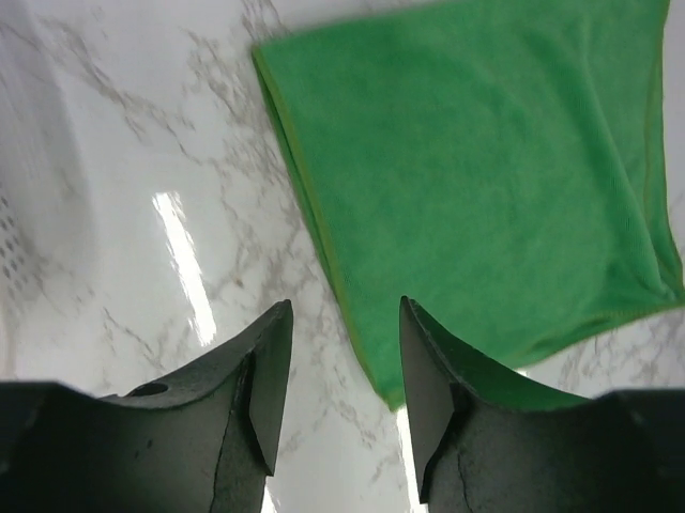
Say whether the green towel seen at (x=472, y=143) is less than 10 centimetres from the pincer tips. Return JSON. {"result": false}
